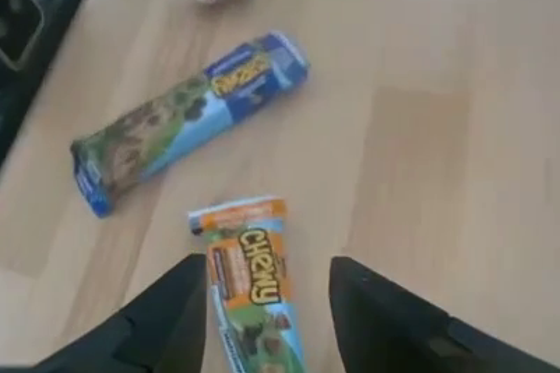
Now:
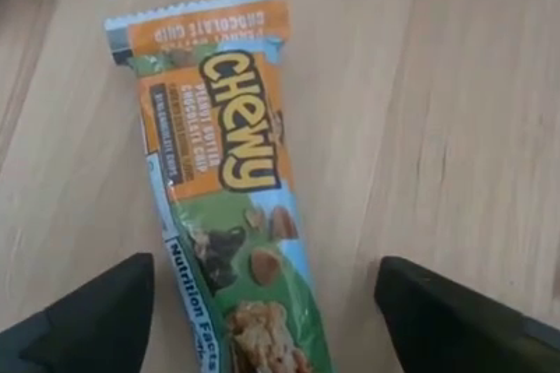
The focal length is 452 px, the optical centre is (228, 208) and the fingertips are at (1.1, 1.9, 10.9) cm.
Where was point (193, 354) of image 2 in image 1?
out of view
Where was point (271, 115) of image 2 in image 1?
[276, 263]
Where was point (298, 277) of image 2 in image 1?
[290, 350]
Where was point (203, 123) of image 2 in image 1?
[240, 268]
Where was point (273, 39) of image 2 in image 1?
[278, 219]
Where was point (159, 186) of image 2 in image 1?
[218, 302]
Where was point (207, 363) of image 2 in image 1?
out of view
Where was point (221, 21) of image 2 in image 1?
[249, 211]
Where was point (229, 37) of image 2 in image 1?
[254, 219]
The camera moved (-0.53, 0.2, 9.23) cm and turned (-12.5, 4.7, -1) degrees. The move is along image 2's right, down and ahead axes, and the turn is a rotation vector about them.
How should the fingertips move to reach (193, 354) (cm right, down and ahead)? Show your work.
Match in image 1: out of view, so can't triangulate
Depth ≈ 10.7 cm
Right of the camera = (x - centre x) × depth / focal length = (193 - 228) × 10.7 / 452 = -0.8 cm
Down from the camera = (y - centre y) × depth / focal length = (354 - 208) × 10.7 / 452 = 3.5 cm
Offset = (right, down, depth) - fingertips = (-0.8, 3.5, 10.7) - (1.1, 1.9, 10.9) = (-1.9, 1.6, -0.2) cm
Between the fingers? maybe
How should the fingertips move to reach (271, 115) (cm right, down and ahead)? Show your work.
Match in image 1: (276, 263)
Lens distortion: small
Corrected for the turn = (276, 263) rotated by (12.5, -4.7, 1) degrees = (238, 164)
Shift in y = 164 - 115 = 49 px
Pixels from centre = 164 - 208 = -44 px
Depth = (focal length × move down - pixels from centre × move ahead) / shift = (452 × 0.2 - (-44) × 9.23) / 49 = (90.4 - (-406.12)) / 49 = 496.52 / 49 = 10.1 cm
Right of the camera = (x - centre x) × depth / focal length = (271 - 228) × 10.1 / 452 = 1.0 cm
Down from the camera = (y - centre y) × depth / focal length = (115 - 208) × 10.1 / 452 = -2.1 cm
Offset = (right, down, depth) - fingertips = (1.0, -2.1, 10.1) - (1.1, 1.9, 10.9) = (-0.1, -4.0, -0.8) cm
Between the fingers? no
